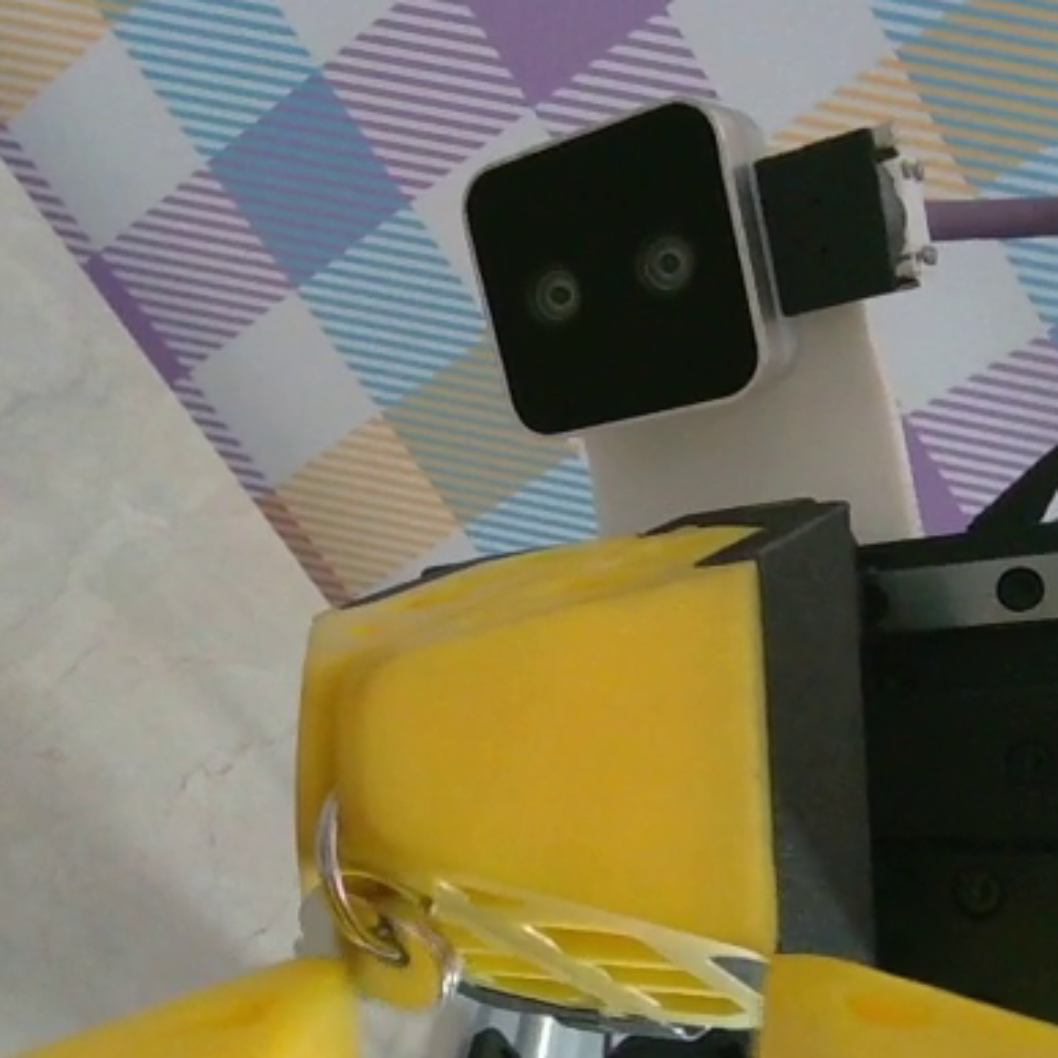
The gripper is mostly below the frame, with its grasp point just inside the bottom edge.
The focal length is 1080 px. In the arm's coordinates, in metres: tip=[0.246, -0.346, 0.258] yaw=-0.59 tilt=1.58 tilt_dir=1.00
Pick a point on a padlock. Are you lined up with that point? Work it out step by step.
Padlock: pixel (542, 769)
Spot straight below the gripper: (556, 1013)
Offset right in the picture ≈ -0.021 m
Offset up in the picture ≈ 0.002 m
Picture right, in the arm's axes = (cos(yaw), sin(yaw)) = (cos(-0.59), sin(-0.59)) = (0.831, -0.556)
Picture up, in the arm's axes = (-sin(yaw), cos(yaw)) = (0.556, 0.831)
Move = offset right × picture right + offset up × picture up = -0.021 × (0.831, -0.556) + 0.002 × (0.556, 0.831) = (-0.016, 0.013) m
New position = tip + move = (0.246, -0.346) + (-0.016, 0.013) = (0.230, -0.333) m
Length of the move = √((-0.016)² + 0.013²) = 0.021 m
Lined up (within 0.02 m)? 0.021 ≥ 0.02, so no
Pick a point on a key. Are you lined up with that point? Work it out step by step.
Key: pixel (378, 911)
Spot straight below the gripper: (556, 1013)
Offset right in the picture ≈ -0.019 m
Offset up in the picture ≈ -0.002 m
Picture right, in the arm's axes = (cos(yaw), sin(yaw)) = (cos(-0.59), sin(-0.59)) = (0.831, -0.556)
Picture up, in the arm's axes = (-sin(yaw), cos(yaw)) = (0.556, 0.831)
Move = offset right × picture right + offset up × picture up = -0.019 × (0.831, -0.556) + (-0.002) × (0.556, 0.831) = (-0.017, 0.009) m
New position = tip + move = (0.246, -0.346) + (-0.017, 0.009) = (0.229, -0.337) m
Length of the move = √((-0.017)² + 0.009²) = 0.019 m
Lined up (within 0.02 m)? 0.019 < 0.02, so yes
